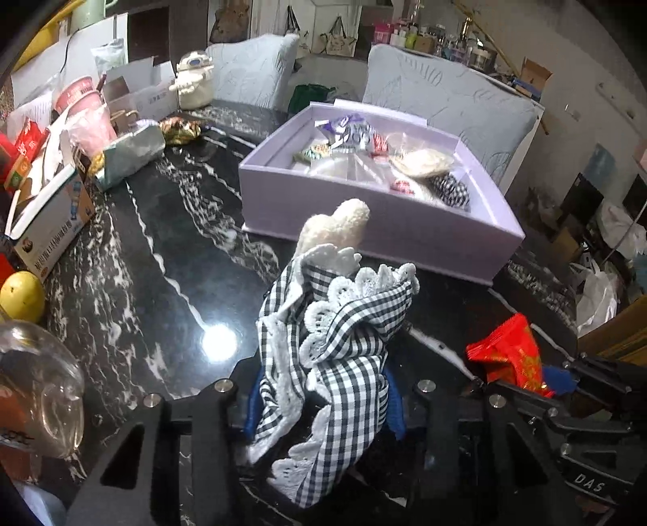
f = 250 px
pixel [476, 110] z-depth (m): 0.405
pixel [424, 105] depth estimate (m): 0.467
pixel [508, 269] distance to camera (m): 0.205
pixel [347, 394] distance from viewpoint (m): 0.068
